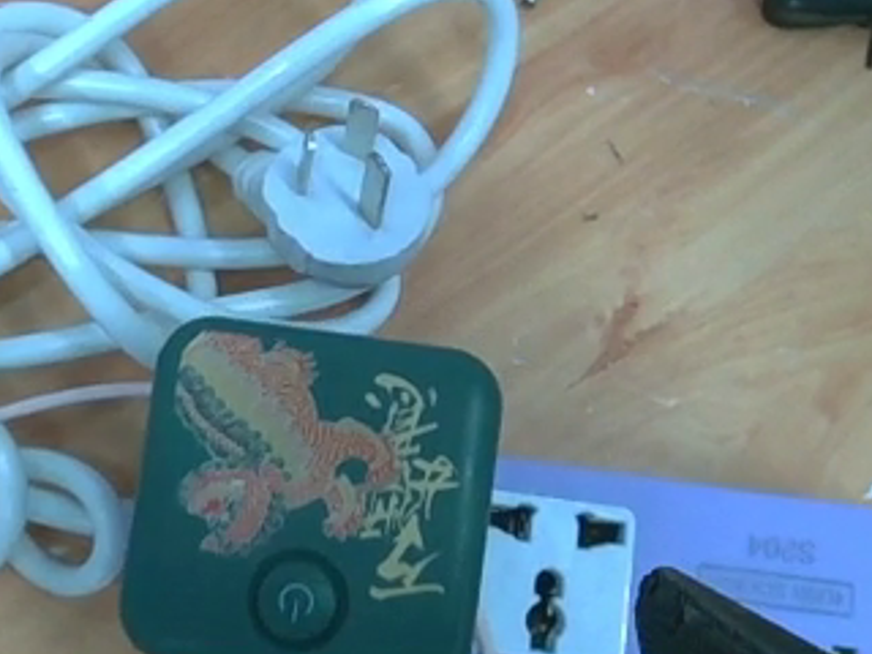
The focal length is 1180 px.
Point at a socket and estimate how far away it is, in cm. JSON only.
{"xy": [810, 562], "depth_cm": 24.5}
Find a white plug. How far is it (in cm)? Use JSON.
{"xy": [339, 194], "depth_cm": 24.1}
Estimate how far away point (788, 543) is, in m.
0.25
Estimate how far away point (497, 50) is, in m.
0.26
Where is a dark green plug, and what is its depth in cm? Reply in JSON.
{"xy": [306, 557], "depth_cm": 18.3}
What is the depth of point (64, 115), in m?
0.27
